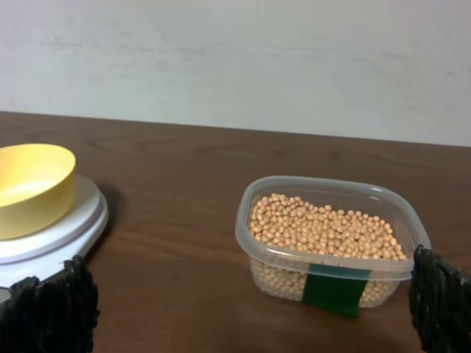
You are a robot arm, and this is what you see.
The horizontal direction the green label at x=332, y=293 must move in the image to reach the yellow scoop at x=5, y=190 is left.
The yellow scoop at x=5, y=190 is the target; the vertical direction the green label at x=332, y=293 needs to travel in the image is up.
